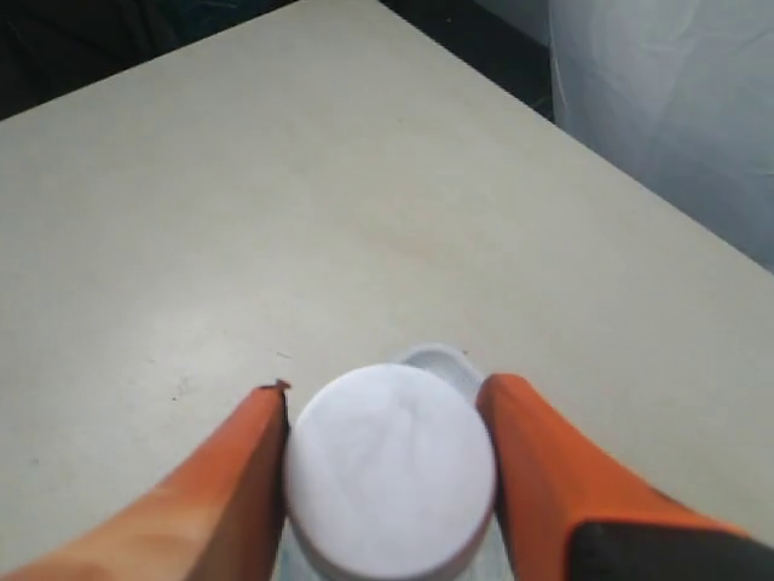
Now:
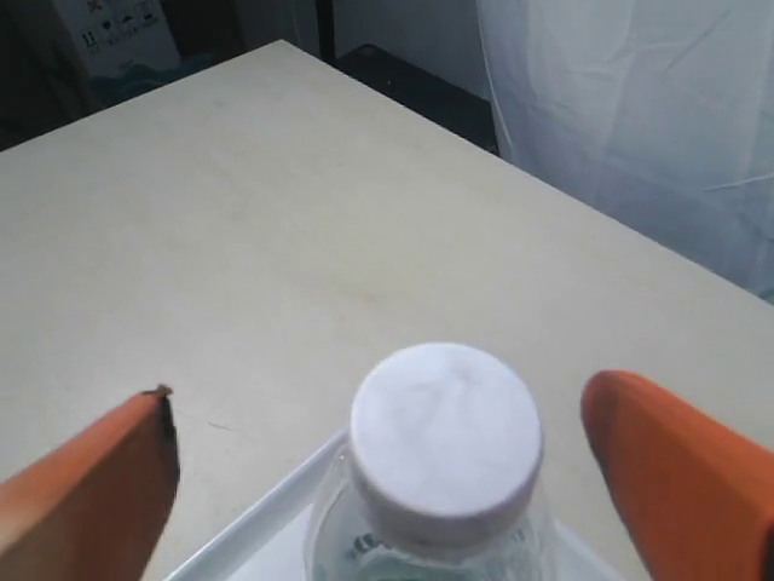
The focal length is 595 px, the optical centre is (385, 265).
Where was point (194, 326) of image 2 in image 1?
[268, 265]
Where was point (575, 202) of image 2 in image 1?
[619, 175]
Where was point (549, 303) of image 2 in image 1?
[583, 271]
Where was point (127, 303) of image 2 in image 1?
[211, 240]
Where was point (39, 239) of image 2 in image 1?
[132, 173]
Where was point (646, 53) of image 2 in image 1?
[707, 39]
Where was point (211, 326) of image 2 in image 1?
[282, 267]
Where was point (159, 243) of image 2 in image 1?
[236, 186]
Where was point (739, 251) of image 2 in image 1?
[769, 234]
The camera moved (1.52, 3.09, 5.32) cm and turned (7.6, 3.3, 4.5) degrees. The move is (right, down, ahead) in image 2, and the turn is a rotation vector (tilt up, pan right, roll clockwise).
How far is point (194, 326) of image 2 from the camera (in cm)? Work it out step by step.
Same point in image 1: (268, 265)
Lens distortion: small
Without the rotation = (268, 265) rotated by (-7.6, -3.3, -4.5) degrees = (234, 356)
Parallax in x = 234 − 194 = 40 px
Pixels from centre = 234 − 385 = -151 px
Depth = (focal length × move right − pixels from centre × move ahead) / parallax = (595 × 1.52 − (-151) × 5.32) / 40 = (904.4 − (-803.32)) / 40 = 1707.72 / 40 = 42.7 cm
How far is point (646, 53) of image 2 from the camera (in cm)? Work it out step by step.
Same point in image 1: (707, 39)
Lens distortion: small
Without the rotation = (707, 39) rotated by (-7.6, -3.3, -4.5) degrees = (638, 109)
Parallax in y = 109 − 53 = 56 px
Pixels from centre = 109 − 265 = -156 px
Depth = (focal length × move down − pixels from centre × move ahead) / parallax = (595 × 3.09 − (-156) × 5.32) / 56 = (1838.55 − (-829.92)) / 56 = 2668.47 / 56 = 47.7 cm
